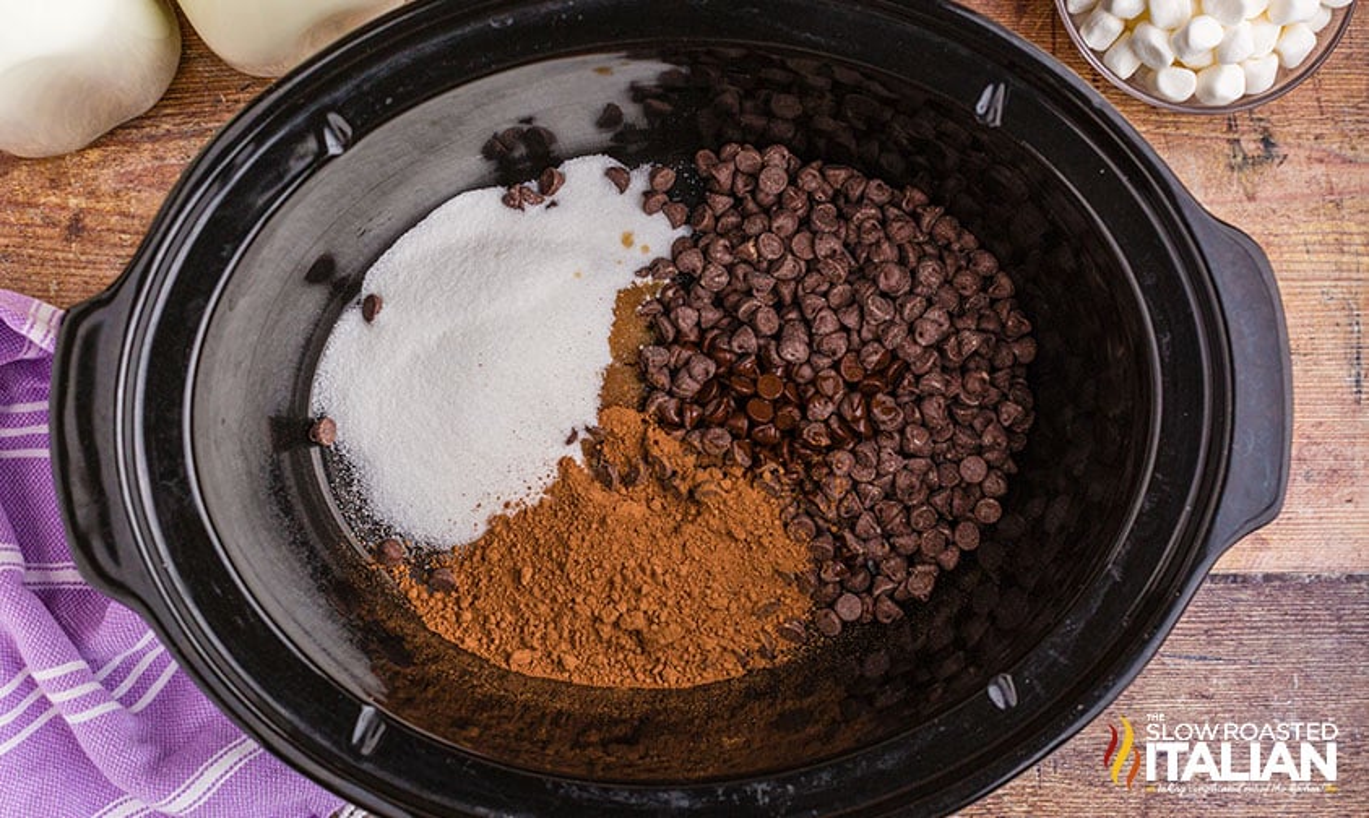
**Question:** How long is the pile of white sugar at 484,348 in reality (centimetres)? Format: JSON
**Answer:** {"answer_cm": 14.8}

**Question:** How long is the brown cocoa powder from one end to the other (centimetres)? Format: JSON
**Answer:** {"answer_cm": 13.8}

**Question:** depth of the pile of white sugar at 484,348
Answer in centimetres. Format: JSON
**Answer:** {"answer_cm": 56.1}

